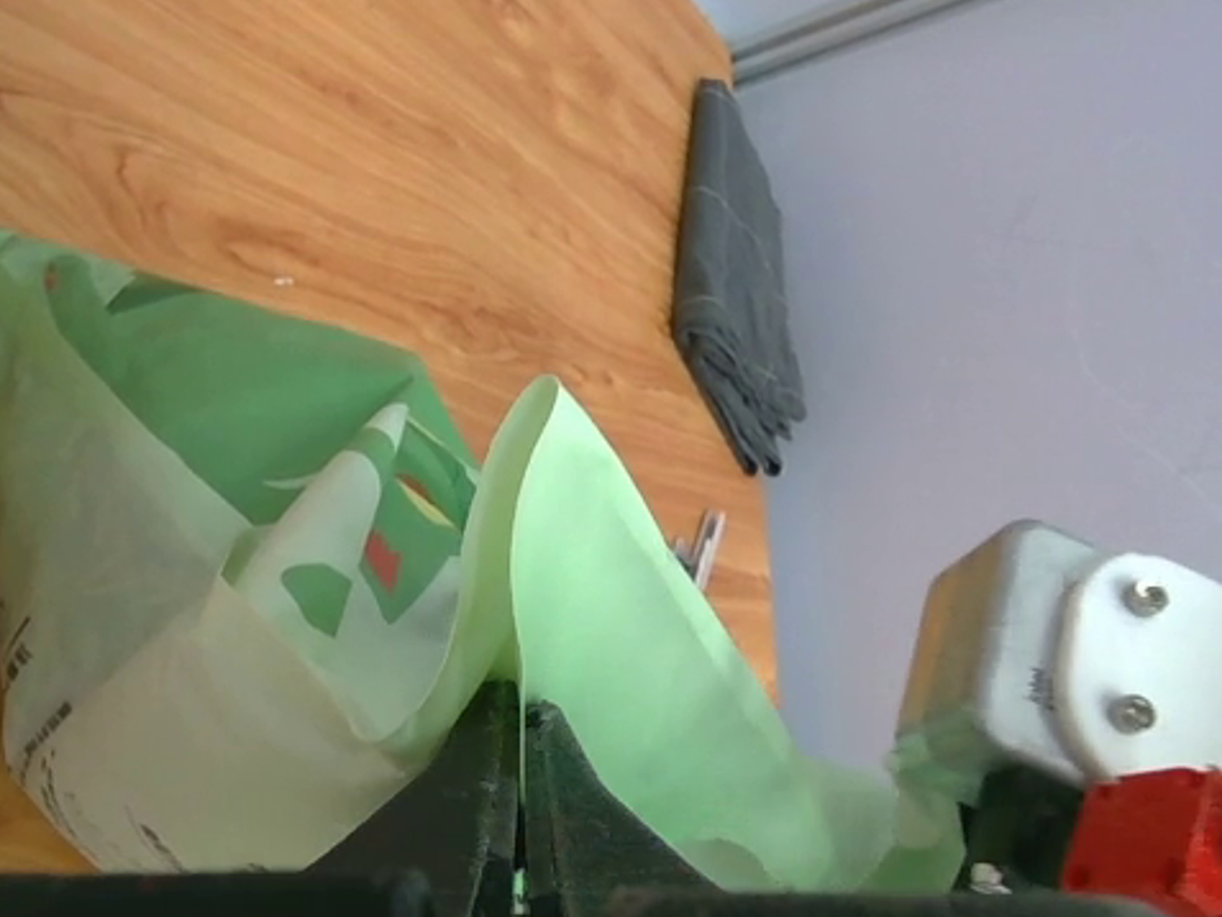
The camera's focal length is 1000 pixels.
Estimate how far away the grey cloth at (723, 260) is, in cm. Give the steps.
Physical size ≈ 29.5 cm
Endpoints: (700, 83), (752, 472)
Size in pixels = √((752 − 700)² + (472 − 83)²) = 392 px
Distance from the camera = focal length × physical size ÷ size in pixels = 1000 × 29.5 ÷ 392 = 75.3 cm
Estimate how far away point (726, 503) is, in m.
0.741
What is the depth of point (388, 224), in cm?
42.8
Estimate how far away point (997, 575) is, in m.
0.147
